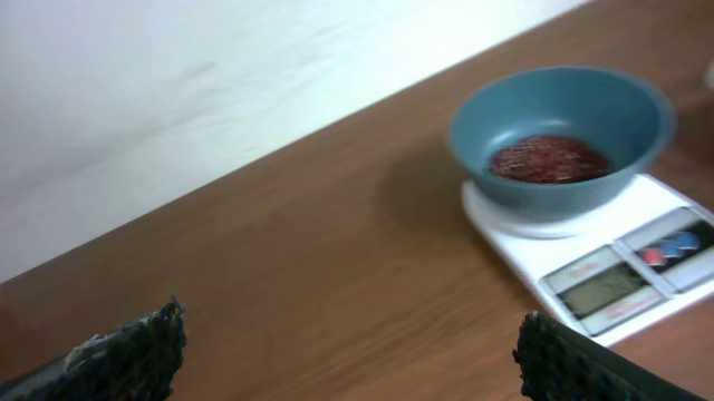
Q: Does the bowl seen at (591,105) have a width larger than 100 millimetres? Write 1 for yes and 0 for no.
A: 1
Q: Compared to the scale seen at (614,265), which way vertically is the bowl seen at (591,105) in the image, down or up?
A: up
